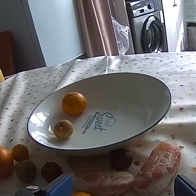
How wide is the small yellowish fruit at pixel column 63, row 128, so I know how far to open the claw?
2.9 cm
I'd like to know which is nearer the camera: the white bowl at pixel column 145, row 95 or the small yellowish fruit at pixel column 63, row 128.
the small yellowish fruit
